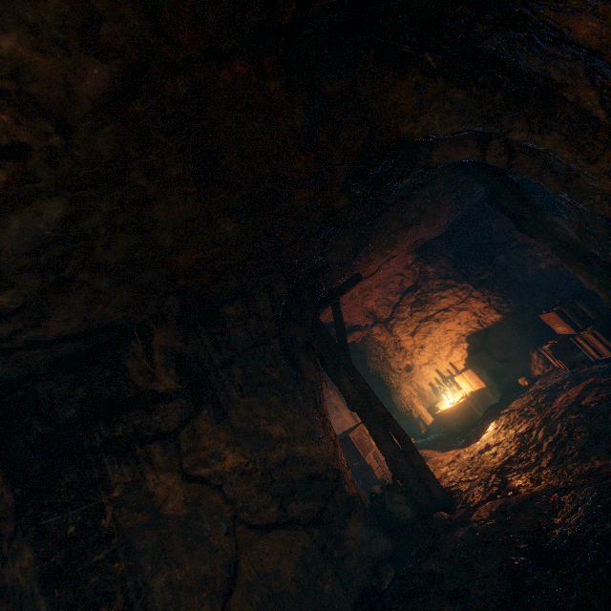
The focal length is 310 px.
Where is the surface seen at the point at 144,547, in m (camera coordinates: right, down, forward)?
(-1.63, 2.45, 3.09)

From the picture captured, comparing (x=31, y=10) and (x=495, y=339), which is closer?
(x=31, y=10)

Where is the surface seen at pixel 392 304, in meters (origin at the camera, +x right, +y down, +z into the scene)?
(2.88, -0.05, 10.08)

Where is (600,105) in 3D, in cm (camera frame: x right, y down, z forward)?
(211, -144, 219)

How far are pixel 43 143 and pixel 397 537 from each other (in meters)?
6.82

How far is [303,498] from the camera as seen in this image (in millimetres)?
4590

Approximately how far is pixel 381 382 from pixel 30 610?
9.91m

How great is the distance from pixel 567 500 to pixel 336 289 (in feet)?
15.1

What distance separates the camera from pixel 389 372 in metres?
10.1

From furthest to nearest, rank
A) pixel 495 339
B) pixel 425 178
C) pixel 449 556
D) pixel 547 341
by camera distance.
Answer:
pixel 495 339, pixel 547 341, pixel 425 178, pixel 449 556

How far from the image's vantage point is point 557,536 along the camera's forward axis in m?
3.11

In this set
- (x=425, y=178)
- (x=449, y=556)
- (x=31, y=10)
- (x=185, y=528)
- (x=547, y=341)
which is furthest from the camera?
(x=547, y=341)

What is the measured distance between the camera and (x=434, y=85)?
2.87 m

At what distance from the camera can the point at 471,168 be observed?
17.3 ft

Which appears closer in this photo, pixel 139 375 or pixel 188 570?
pixel 188 570

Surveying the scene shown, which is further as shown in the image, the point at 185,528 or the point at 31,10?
the point at 185,528

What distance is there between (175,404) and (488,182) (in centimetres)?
602

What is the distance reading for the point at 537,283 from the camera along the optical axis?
805 cm

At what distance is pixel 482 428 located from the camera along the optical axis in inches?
284

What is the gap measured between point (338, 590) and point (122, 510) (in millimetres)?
3146

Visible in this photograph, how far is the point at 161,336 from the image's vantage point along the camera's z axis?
4.16 m

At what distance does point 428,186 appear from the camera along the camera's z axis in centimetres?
574

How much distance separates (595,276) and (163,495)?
653cm
